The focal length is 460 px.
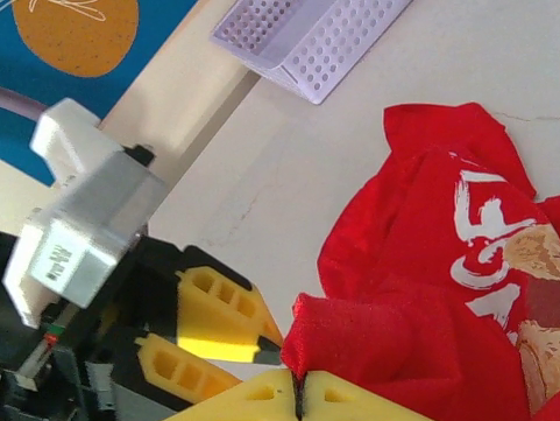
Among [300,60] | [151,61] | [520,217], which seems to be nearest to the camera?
[520,217]

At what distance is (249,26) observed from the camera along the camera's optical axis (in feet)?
2.403

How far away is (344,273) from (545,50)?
0.879 feet

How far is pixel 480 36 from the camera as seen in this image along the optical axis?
1.523ft

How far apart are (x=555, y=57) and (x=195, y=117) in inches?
20.88

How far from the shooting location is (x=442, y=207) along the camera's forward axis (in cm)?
33.9

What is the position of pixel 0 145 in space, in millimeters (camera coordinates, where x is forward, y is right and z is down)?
(636, -380, -88)

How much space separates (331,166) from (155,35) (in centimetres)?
36.6

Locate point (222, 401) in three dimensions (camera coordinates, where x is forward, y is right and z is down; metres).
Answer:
(0.076, -0.010, 0.032)

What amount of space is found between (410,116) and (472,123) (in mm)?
67

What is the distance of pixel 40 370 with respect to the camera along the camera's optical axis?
173 mm

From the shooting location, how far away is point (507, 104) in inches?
15.73

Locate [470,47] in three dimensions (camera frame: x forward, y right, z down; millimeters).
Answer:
(465, 195, -166)

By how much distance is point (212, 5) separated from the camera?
2.342 ft

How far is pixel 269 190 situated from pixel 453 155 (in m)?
0.254

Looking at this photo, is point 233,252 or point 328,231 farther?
point 233,252

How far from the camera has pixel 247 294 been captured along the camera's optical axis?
8.89 inches

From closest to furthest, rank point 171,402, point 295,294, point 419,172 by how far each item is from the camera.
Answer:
point 171,402 → point 419,172 → point 295,294

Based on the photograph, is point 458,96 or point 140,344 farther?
point 458,96

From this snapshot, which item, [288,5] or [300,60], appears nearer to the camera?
[300,60]

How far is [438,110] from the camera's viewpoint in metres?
0.431

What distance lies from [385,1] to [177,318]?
481 millimetres

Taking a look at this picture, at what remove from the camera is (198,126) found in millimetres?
771
